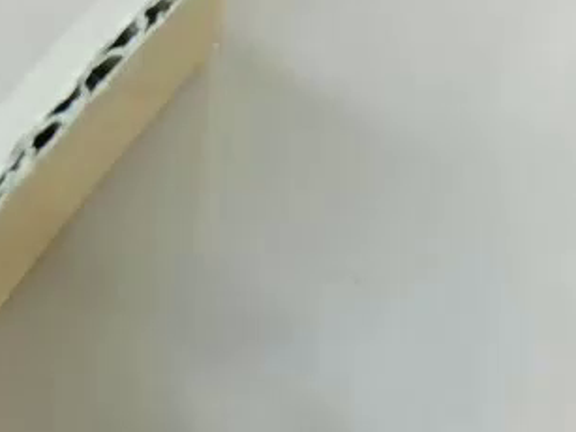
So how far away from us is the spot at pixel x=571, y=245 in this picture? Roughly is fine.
Maybe 29 cm.
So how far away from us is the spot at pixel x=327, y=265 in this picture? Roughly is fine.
Maybe 27 cm.
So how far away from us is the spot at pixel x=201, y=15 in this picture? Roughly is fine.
Maybe 24 cm.
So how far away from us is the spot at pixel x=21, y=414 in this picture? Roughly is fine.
Maybe 23 cm.
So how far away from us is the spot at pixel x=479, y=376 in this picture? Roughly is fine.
Maybe 27 cm.
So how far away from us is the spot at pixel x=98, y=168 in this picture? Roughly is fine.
Maybe 25 cm.
